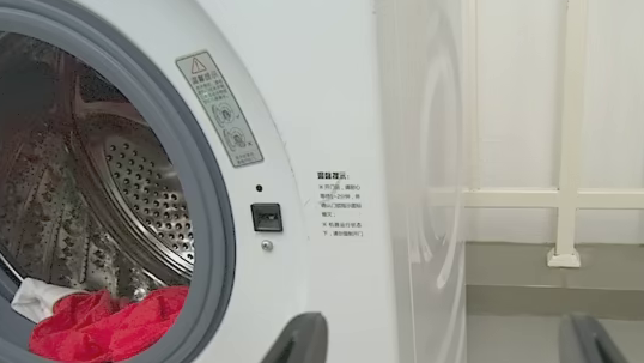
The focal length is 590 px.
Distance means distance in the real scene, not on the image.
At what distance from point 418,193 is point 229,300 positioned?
163 mm

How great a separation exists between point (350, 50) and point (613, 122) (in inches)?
36.29

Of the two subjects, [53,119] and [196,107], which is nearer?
[196,107]

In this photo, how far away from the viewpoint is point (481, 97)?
1.116 meters

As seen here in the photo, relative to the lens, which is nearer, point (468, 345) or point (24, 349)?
point (24, 349)

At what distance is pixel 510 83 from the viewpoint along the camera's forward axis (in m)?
1.091

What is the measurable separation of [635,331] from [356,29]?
0.880 m

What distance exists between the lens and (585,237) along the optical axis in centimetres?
117.9

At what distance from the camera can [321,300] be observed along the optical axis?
40.1 centimetres

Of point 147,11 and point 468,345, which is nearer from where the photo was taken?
point 147,11

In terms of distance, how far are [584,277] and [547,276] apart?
0.231 ft

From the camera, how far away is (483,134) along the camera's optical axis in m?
1.133

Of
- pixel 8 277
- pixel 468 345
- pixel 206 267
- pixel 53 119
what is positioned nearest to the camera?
pixel 206 267

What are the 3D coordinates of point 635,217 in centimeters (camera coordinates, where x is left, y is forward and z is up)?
(-64.6, 113.0, -7.1)

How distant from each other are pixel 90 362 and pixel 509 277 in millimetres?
765

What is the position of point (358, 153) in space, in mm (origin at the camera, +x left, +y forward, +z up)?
(-22, 364, 16)

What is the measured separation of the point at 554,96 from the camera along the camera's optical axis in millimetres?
1069

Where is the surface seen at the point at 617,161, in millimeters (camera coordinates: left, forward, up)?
(-586, 1101, 44)

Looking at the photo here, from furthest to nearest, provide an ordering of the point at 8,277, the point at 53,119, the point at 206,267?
the point at 53,119 > the point at 8,277 > the point at 206,267

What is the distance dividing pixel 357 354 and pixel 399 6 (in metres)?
0.234

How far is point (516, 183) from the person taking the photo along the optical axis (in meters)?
1.131

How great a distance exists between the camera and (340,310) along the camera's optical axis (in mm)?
398

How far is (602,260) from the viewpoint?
1099 millimetres
